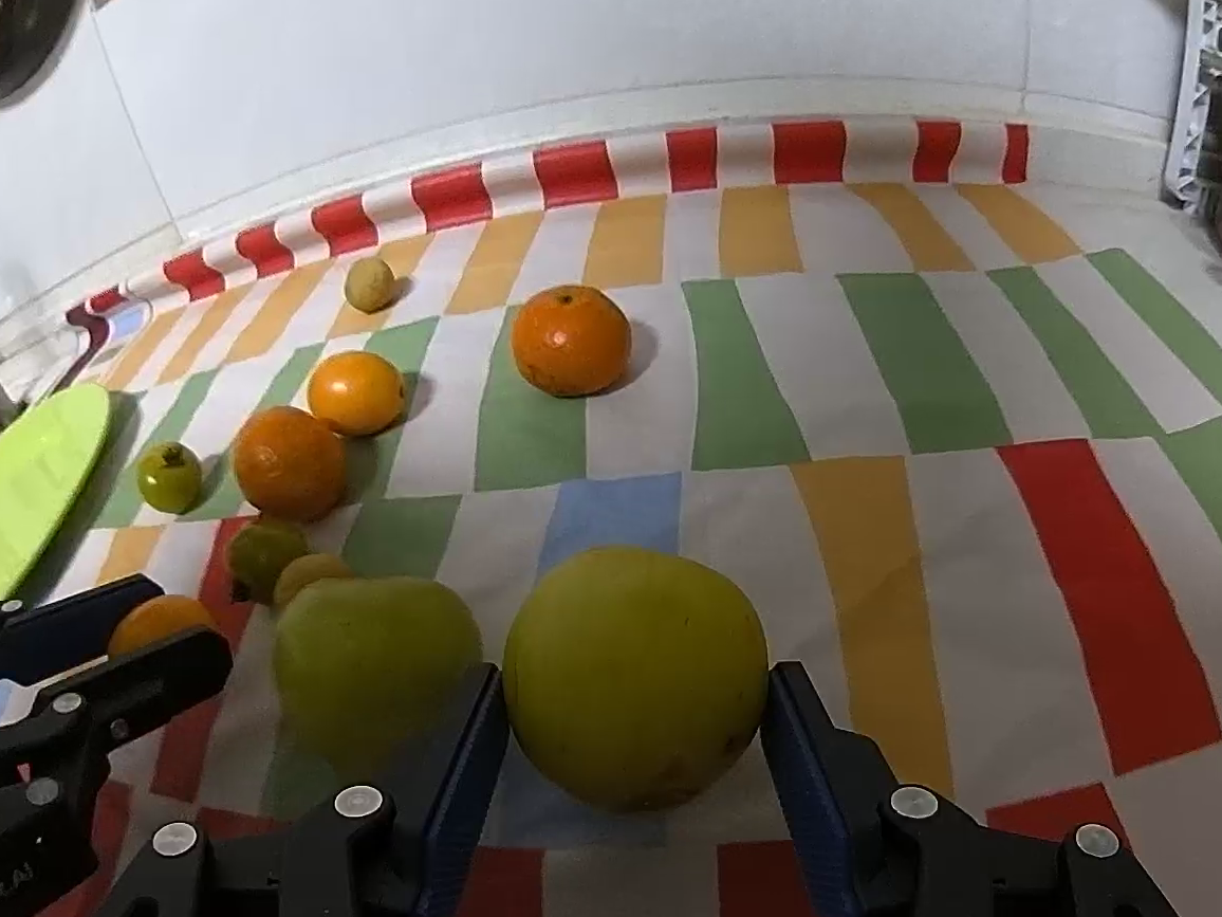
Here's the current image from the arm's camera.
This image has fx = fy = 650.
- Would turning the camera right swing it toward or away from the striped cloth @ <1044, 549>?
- toward
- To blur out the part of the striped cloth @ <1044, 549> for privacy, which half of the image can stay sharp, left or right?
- left
